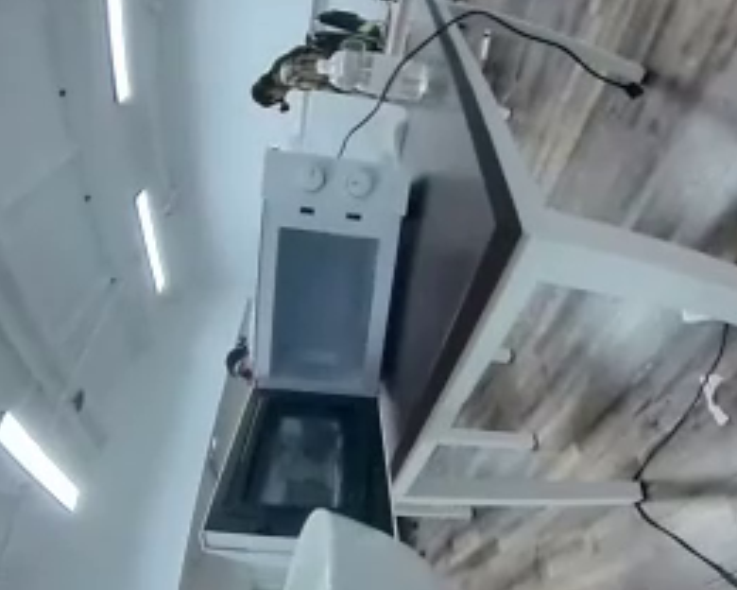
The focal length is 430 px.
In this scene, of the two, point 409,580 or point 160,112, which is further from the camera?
point 160,112

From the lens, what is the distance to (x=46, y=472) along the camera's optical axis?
253.3 centimetres

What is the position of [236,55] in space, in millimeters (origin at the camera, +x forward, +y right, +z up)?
(4104, -1293, 2400)

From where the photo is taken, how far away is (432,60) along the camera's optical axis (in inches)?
28.43

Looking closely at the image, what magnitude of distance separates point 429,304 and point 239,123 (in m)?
4.675

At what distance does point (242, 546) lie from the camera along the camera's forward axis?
1.431 feet

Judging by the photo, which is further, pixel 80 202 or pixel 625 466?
pixel 80 202

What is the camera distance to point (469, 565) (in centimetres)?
196.8

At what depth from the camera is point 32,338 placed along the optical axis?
319.6cm

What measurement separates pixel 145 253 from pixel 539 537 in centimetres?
490.0

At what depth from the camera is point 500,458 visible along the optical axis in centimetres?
183.2

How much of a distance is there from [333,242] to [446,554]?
7.872 ft

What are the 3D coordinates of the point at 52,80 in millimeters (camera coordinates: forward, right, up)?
(3178, -2639, 1925)

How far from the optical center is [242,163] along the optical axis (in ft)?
15.838

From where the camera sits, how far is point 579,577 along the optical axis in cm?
107.2

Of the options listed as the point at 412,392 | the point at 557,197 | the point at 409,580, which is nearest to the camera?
the point at 409,580

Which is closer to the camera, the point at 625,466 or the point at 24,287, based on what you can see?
the point at 625,466

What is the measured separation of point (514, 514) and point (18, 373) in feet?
12.855

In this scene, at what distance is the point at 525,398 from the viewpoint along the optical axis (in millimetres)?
1711

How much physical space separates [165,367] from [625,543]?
15.971ft

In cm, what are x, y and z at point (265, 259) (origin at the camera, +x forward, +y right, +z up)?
(74.2, -17.7, 6.3)

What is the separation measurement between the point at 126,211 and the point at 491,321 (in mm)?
5091

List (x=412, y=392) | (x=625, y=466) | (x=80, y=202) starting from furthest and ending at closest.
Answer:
(x=80, y=202) → (x=625, y=466) → (x=412, y=392)
